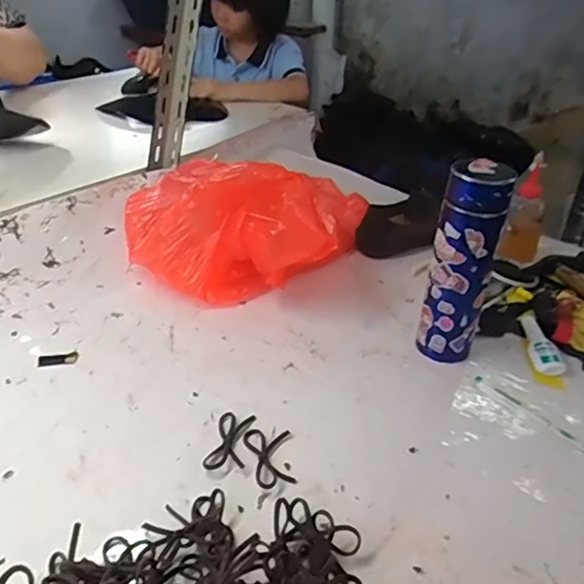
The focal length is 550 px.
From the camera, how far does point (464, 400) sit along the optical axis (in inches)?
22.55

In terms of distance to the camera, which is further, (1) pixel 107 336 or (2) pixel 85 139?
(2) pixel 85 139

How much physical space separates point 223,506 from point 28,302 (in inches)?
15.23

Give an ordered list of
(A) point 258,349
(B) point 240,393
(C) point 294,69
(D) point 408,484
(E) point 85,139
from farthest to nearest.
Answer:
1. (C) point 294,69
2. (E) point 85,139
3. (A) point 258,349
4. (B) point 240,393
5. (D) point 408,484

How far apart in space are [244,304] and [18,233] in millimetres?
300

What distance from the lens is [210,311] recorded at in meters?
0.69

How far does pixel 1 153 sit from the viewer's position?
2.798ft

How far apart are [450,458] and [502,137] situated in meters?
2.18

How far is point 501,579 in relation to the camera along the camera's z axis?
419 millimetres

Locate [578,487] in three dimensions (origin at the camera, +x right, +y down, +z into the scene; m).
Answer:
(0.257, 0.176, 0.490)

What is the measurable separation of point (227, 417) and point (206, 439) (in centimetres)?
3.1

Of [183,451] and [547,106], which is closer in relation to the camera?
[183,451]

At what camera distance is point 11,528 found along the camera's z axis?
43.6cm

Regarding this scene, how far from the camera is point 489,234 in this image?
54.1 cm

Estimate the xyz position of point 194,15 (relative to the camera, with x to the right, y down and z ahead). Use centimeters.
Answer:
(-13.4, -38.3, 75.3)

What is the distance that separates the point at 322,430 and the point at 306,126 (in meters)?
0.71

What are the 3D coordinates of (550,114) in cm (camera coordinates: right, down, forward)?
(109.1, -74.9, 229.8)

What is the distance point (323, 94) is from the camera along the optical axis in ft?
9.02

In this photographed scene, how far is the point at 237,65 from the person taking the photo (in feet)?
4.13

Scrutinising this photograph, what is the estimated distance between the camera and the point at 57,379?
0.58 meters

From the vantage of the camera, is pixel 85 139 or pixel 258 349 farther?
pixel 85 139

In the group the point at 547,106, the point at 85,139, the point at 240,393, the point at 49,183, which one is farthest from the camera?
the point at 547,106

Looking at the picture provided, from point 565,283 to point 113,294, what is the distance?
61.5 centimetres
